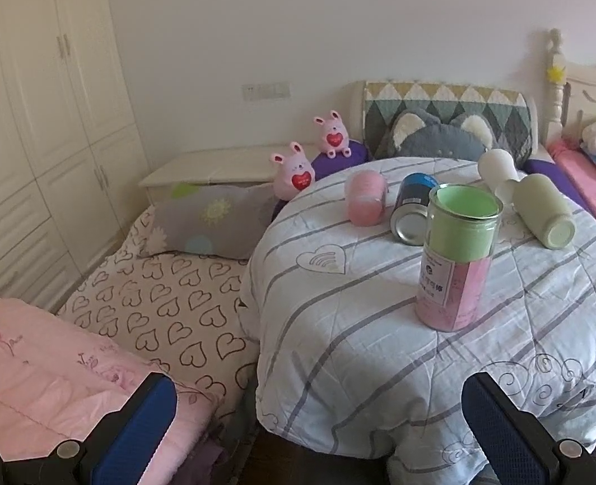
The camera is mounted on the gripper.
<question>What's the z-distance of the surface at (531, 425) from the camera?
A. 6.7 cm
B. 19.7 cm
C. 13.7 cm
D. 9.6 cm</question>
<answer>A</answer>
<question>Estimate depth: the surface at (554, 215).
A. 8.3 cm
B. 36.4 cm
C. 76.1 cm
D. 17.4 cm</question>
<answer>B</answer>
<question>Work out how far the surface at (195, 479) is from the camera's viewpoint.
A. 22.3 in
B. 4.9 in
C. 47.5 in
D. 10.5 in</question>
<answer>A</answer>
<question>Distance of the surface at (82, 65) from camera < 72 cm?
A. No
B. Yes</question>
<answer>A</answer>
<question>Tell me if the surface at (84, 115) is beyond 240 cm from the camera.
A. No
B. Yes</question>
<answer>A</answer>
